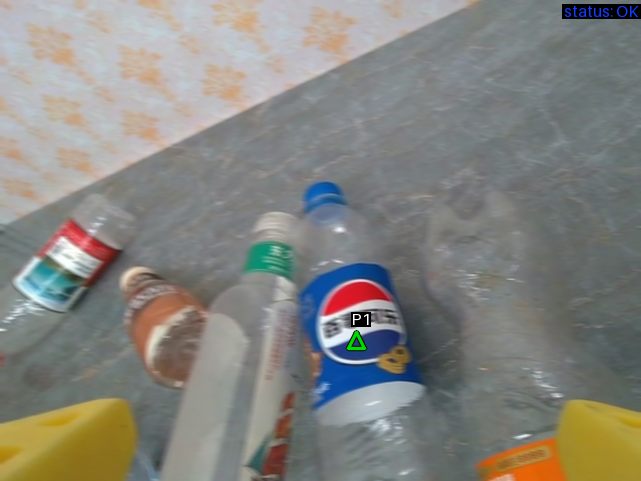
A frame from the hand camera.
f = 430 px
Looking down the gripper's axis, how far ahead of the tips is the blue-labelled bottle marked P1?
About 11.7 cm
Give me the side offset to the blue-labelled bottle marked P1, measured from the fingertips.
0.6 cm to the right
